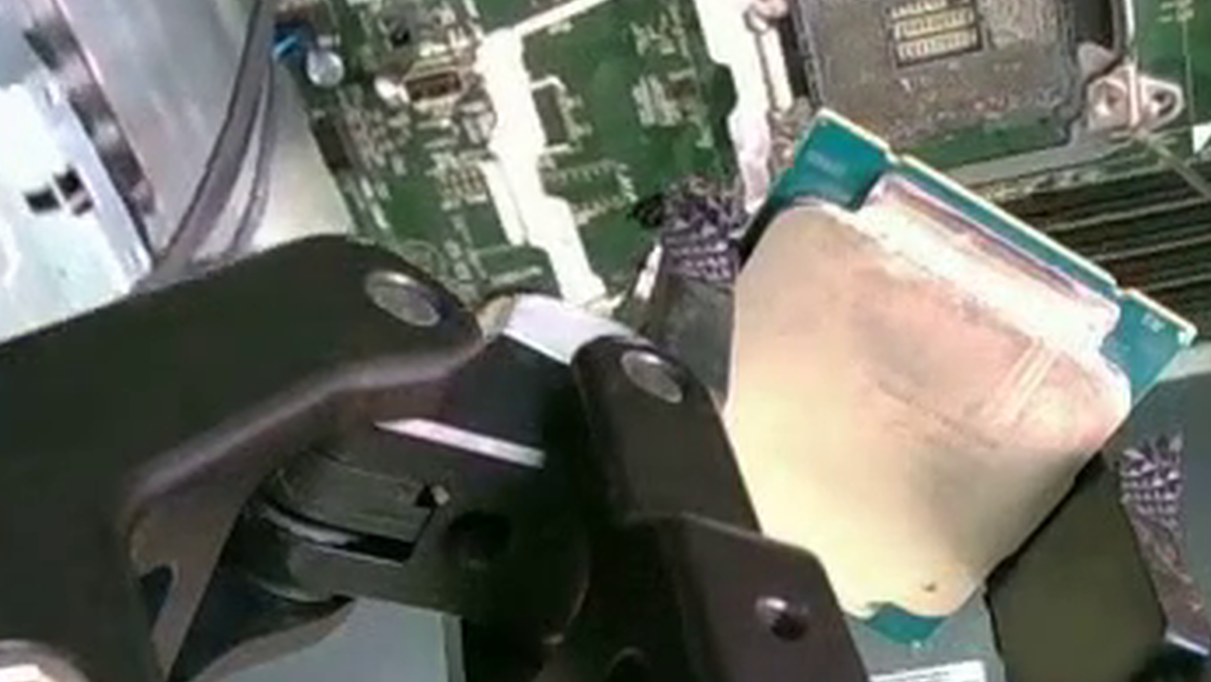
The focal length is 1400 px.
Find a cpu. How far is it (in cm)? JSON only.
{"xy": [908, 393], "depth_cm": 14.4}
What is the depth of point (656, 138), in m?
0.318
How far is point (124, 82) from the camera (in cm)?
32.8
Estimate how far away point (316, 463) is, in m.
0.096
